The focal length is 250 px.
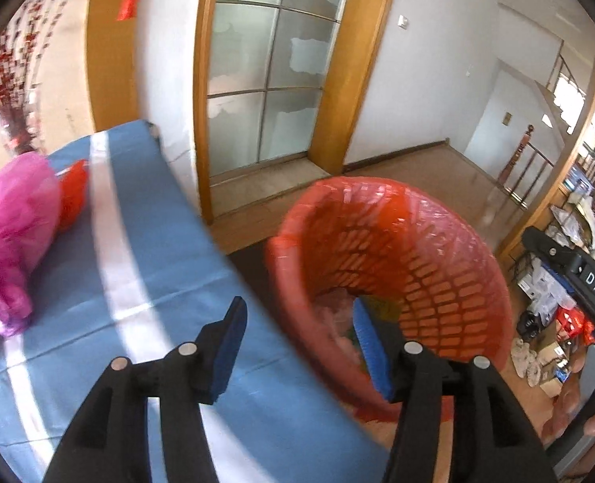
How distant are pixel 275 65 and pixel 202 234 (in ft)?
4.302

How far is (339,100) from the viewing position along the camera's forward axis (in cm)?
133.5

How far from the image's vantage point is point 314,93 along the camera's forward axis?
1394 mm

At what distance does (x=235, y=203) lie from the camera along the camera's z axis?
4.336ft

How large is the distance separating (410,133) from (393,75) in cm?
87.4

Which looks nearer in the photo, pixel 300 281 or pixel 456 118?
pixel 300 281

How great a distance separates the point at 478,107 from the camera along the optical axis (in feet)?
10.033

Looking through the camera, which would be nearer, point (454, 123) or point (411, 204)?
point (411, 204)

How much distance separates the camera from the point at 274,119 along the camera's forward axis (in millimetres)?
1370

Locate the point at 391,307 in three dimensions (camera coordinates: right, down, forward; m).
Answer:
(0.168, 0.118, 0.405)

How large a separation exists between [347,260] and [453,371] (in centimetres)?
32.9

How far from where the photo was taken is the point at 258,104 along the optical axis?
1217 millimetres

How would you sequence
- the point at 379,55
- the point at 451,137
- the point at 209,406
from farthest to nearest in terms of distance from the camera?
1. the point at 451,137
2. the point at 379,55
3. the point at 209,406

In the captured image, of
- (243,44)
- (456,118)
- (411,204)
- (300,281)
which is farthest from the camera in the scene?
(456,118)

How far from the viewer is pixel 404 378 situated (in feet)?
0.213

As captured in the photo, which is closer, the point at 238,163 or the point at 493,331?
the point at 493,331

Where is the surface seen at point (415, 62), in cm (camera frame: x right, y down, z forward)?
(87.5, -134.7, 129.9)

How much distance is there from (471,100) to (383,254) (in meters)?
4.015

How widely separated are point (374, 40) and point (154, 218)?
1.439 metres

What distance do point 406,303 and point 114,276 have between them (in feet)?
1.368

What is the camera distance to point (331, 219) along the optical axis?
0.969 ft

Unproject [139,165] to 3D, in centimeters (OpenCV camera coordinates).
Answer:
(-18.9, -9.1, 23.8)

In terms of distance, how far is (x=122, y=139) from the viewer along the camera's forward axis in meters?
0.280
